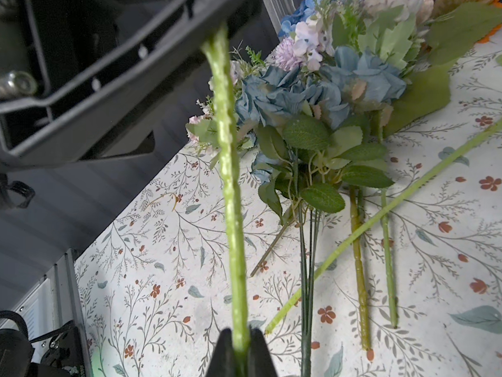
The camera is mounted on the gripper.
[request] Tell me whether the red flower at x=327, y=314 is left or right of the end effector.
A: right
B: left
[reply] A
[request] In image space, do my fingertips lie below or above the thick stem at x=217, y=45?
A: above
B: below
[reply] B
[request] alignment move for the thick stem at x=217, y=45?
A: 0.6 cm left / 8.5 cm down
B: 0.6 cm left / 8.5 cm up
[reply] B
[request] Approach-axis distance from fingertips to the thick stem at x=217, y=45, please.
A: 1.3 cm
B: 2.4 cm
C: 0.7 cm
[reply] B
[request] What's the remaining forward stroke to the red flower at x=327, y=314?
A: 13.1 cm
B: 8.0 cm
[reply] A
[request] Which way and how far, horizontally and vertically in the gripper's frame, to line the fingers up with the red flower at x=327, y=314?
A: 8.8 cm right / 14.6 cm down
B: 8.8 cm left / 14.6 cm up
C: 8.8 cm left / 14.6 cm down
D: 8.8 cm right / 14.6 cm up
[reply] A
